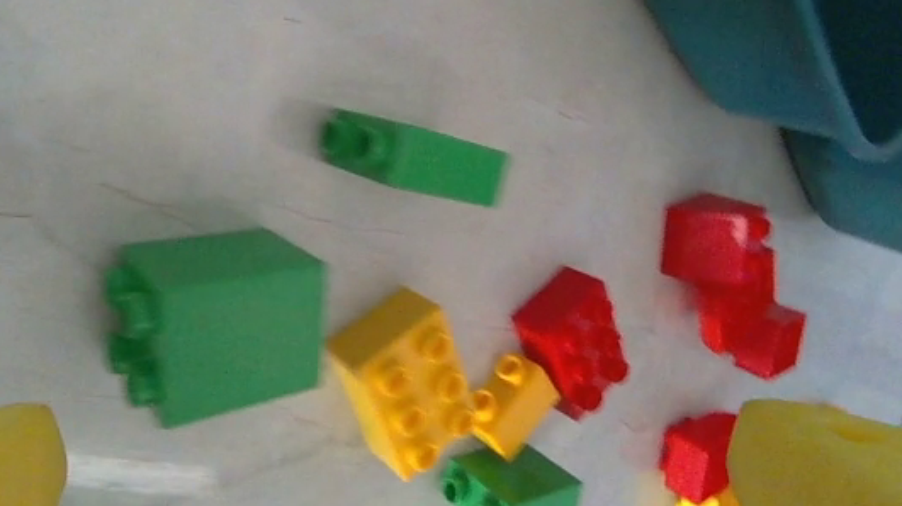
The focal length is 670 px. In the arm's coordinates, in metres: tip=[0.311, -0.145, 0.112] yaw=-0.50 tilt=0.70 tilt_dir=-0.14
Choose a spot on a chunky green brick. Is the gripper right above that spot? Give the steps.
Chunky green brick: pixel (219, 311)
Going straight down, the gripper lands at: (214, 306)
Offset right in the image: about 0.002 m
Offset up in the image: about -0.001 m
Image right, in the arm's axes = (cos(yaw), sin(yaw)) = (cos(-0.50), sin(-0.50)) = (0.878, -0.479)
Image up, in the arm's axes = (-sin(yaw), cos(yaw)) = (0.479, 0.878)
Move = offset right * image right + offset up * image up = 0.002 * (0.878, -0.479) + (-0.001) * (0.479, 0.878) = (0.001, -0.002) m
Target = tip + move = (0.311, -0.145) + (0.001, -0.002) = (0.312, -0.147) m
Distance to move = sqrt(0.001^2 + (-0.002)^2) = 0.002 m
Lined up (within 0.02 m)? 0.002 < 0.02, so yes
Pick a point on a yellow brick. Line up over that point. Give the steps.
Yellow brick: pixel (396, 362)
Going straight down, the gripper lands at: (214, 306)
Offset right in the image: about 0.057 m
Offset up in the image: about -0.035 m
Image right, in the arm's axes = (cos(yaw), sin(yaw)) = (cos(-0.50), sin(-0.50)) = (0.878, -0.479)
Image up, in the arm's axes = (-sin(yaw), cos(yaw)) = (0.479, 0.878)
Move = offset right * image right + offset up * image up = 0.057 * (0.878, -0.479) + (-0.035) * (0.479, 0.878) = (0.033, -0.058) m
Target = tip + move = (0.311, -0.145) + (0.033, -0.058) = (0.344, -0.203) m
Distance to move = sqrt(0.033^2 + (-0.058)^2) = 0.067 m
Lined up already (within 0.02 m)? 0.067 >= 0.02, so no
